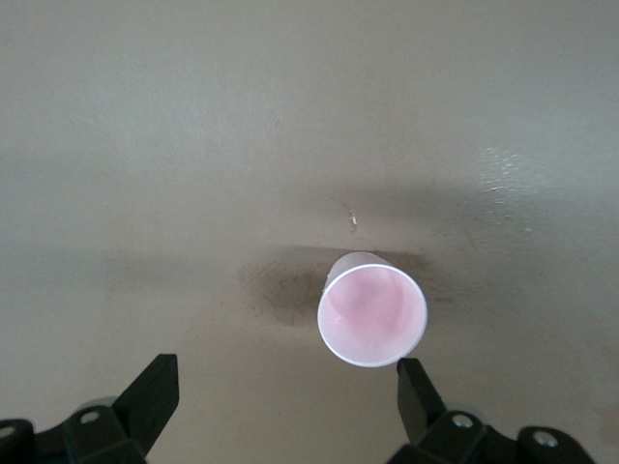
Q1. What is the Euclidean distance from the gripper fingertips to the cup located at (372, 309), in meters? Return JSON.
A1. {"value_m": 0.180}

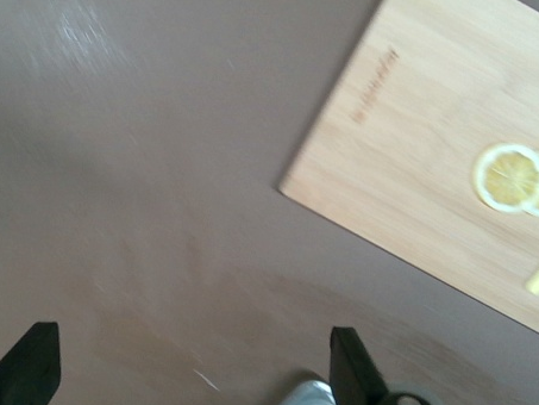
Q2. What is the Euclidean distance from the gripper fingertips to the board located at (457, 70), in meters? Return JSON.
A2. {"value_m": 0.348}

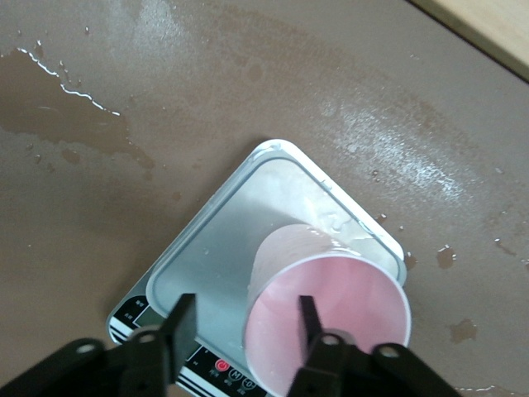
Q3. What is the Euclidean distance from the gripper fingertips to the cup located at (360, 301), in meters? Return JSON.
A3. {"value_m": 0.071}

